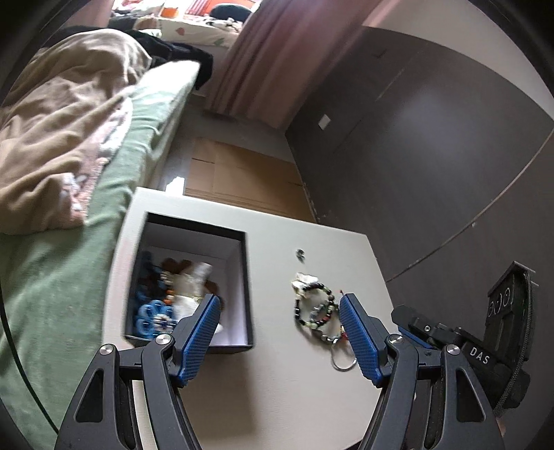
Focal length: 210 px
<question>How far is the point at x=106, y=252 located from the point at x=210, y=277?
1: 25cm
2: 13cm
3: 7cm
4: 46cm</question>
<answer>2</answer>
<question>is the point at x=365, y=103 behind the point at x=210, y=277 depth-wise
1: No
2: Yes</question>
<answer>2</answer>
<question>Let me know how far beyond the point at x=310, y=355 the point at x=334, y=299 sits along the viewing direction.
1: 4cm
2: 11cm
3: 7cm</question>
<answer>3</answer>
